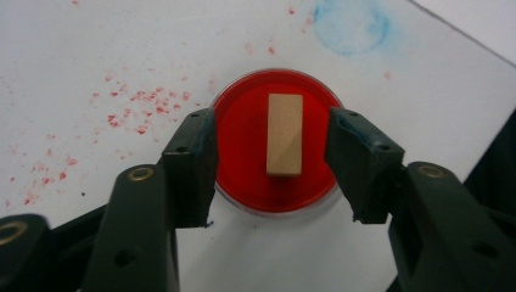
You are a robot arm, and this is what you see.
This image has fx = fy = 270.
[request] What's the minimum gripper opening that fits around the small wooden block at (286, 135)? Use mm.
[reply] Probably around 14 mm.
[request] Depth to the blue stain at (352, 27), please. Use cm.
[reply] 16 cm, roughly.
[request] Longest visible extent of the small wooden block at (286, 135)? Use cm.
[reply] I'd put the small wooden block at (286, 135) at 3 cm.
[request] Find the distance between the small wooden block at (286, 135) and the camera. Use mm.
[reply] Roughly 110 mm.
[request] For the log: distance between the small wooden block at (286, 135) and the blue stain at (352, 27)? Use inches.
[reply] Looks like 4 in.
